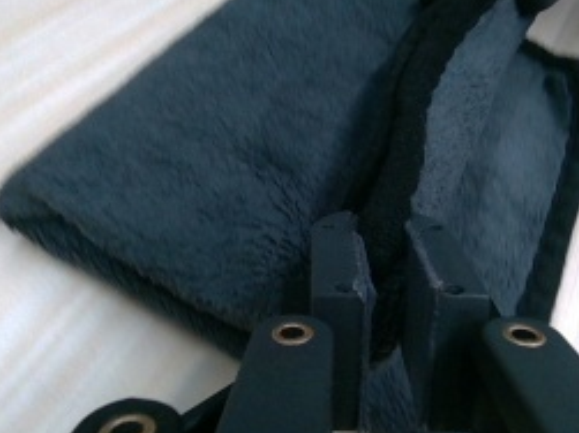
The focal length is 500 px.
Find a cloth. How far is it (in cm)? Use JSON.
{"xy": [358, 95], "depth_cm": 19.4}
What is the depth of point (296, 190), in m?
0.166
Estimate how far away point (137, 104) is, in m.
0.172
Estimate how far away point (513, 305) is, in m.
0.143
